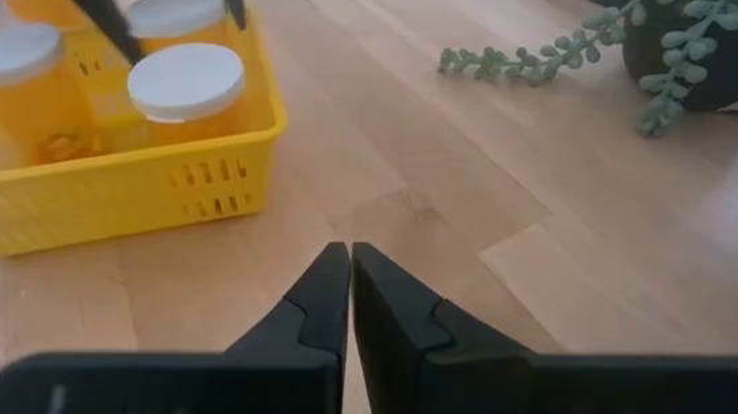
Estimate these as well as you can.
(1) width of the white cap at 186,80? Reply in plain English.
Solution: Around 1.8 inches, I'd say.
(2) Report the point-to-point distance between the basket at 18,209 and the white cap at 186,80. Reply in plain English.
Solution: I get 3.3 inches.
